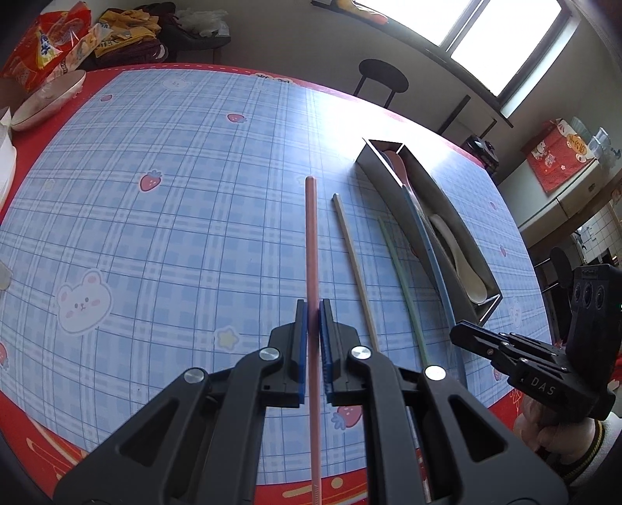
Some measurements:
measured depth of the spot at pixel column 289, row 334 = 9.3 centimetres
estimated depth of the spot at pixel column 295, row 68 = 93.3 centimetres
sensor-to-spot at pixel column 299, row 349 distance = 8.2 centimetres
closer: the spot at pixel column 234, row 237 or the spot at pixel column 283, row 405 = the spot at pixel column 283, row 405
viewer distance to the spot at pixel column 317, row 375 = 11.3 centimetres
